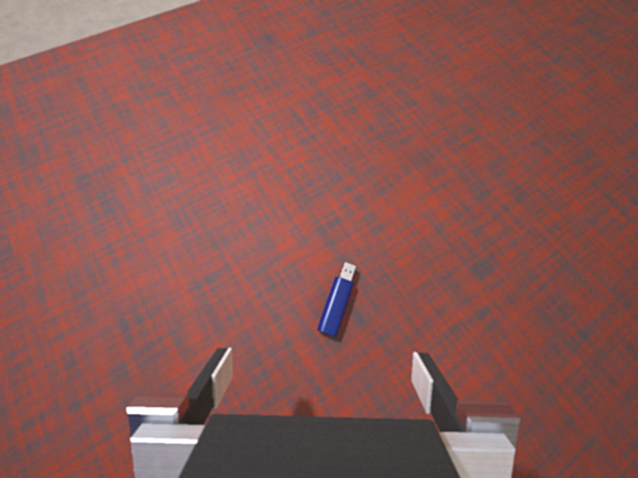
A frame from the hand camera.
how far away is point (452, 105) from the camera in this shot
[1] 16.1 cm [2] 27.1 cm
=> 2
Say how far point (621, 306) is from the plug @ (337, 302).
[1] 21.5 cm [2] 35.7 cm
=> 1
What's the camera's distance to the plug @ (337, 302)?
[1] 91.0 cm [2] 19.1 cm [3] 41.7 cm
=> 2
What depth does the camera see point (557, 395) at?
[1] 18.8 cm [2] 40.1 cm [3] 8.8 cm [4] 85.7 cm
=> 1
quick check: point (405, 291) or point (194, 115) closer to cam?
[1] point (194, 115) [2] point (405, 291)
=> 2
